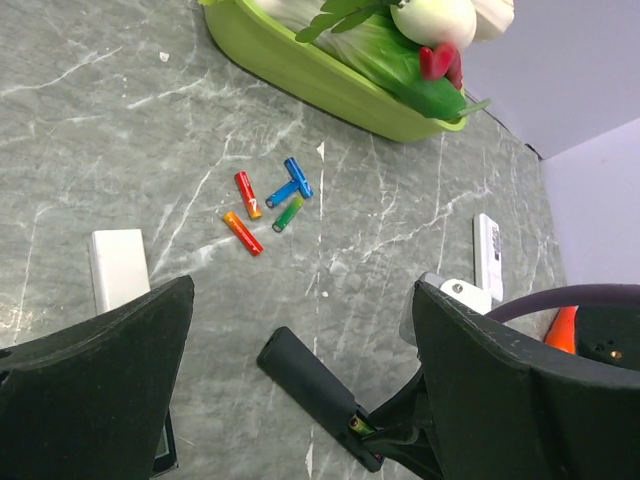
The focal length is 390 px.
- how far past the small coloured cylinder batteries at x=247, y=195 is the spot at pixel x=291, y=153, depth-wise
- 5.9 cm.
- Report the depth value at the spot at pixel x=401, y=265.
- 45.4 cm.
- Distance of the spot at pixel x=578, y=40 from the lens?
- 63.6 cm.
- From the camera, how far is the long black remote control at x=310, y=380?
- 31.4 cm.
- Estimate how far from the lens the spot at pixel x=247, y=46 is.
- 35.5 cm.
- What distance is the spot at pixel x=396, y=130 from the camera at?
- 47.8 cm.
- Calculate the distance from the spot at pixel x=247, y=46 to the small coloured cylinder batteries at x=247, y=195.
- 13.8 cm.
- depth from camera for the spot at pixel x=255, y=87
- 39.9 cm.
